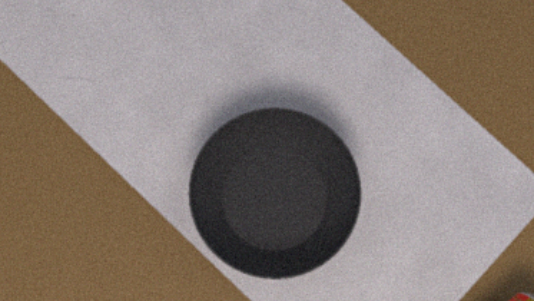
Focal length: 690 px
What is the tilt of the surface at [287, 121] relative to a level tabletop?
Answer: 66°
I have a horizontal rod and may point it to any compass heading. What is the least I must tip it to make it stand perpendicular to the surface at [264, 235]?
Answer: 90°
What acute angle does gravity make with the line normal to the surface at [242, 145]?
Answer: 53°
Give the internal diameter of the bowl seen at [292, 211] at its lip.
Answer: 4 inches
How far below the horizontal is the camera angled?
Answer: 79°
